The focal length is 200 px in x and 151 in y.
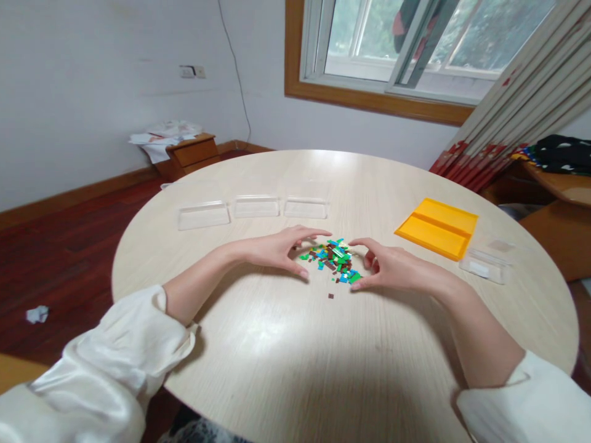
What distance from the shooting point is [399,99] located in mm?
1261

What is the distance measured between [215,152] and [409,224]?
1.809m

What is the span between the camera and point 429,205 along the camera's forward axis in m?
0.472

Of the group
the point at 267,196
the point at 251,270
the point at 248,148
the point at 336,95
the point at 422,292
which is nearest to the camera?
the point at 422,292

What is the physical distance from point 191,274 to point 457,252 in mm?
445

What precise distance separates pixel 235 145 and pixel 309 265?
8.460ft

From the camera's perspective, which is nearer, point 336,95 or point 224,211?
point 224,211

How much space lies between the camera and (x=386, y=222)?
417mm

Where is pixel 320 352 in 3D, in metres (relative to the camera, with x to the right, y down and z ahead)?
(0.030, 0.209, 0.231)

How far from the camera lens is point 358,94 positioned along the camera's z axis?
132.9cm

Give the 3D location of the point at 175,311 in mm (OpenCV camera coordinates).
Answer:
(-128, 129, 219)

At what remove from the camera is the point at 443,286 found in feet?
0.655

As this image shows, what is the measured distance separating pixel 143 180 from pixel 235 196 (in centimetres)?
162.7

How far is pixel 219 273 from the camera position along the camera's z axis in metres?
0.251

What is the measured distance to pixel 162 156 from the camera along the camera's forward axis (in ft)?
4.586

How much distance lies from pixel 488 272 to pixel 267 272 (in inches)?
15.17

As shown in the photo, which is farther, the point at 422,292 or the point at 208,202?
the point at 208,202

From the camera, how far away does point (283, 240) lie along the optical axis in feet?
0.934

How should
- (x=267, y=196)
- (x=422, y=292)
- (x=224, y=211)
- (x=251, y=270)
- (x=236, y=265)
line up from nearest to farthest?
(x=422, y=292) → (x=236, y=265) → (x=251, y=270) → (x=224, y=211) → (x=267, y=196)

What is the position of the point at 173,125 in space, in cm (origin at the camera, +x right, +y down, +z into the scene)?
(-87.1, -91.6, 149.0)

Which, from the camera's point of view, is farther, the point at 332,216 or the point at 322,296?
the point at 332,216

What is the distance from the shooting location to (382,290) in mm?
297

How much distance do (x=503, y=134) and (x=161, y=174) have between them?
2370 millimetres
